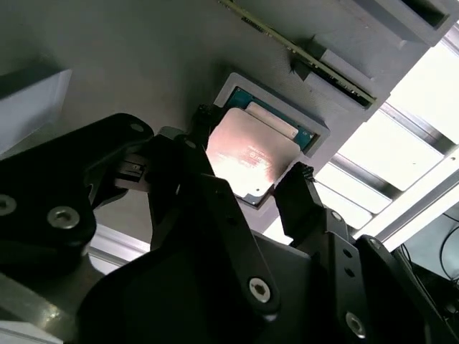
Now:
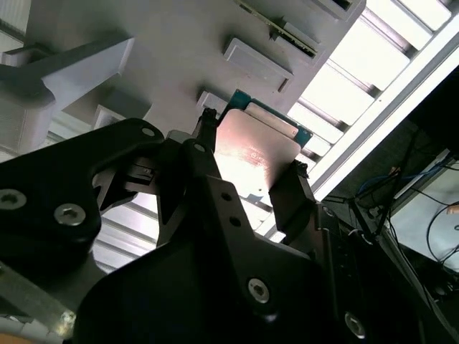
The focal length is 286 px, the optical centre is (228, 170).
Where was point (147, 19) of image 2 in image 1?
[88, 41]
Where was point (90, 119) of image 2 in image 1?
hidden
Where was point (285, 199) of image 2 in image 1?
moved
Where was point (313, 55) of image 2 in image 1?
[367, 104]
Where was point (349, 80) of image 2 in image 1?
[409, 131]
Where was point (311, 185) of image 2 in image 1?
hidden
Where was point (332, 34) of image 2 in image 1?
[393, 65]
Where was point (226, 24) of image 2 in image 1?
[220, 48]
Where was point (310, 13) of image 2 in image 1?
[360, 30]
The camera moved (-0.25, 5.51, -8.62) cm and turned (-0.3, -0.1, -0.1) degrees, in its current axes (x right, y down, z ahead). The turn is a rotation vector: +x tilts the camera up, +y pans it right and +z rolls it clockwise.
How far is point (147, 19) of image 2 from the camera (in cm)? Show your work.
Match in image 1: (88, 41)
Lens distortion: small
With the camera's turn undone = (88, 41) rotated by (0.3, 0.1, 0.1) degrees = (89, 39)
Disparity in x = 89 - 147 = -58 px
Pixels from centre = 89 - 228 = -139 px
Depth = (focal length * move right - pixels from centre * move ahead) / disparity = (286 * (-0.25) - (-139) * (-8.62)) / (-58) = (-71.5 - 1198.18) / (-58) = -1269.68 / (-58) = 21.9 cm
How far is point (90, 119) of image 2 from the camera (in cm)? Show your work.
Match in image 1: hidden, so can't triangulate
Estimated depth ~ 26.4 cm
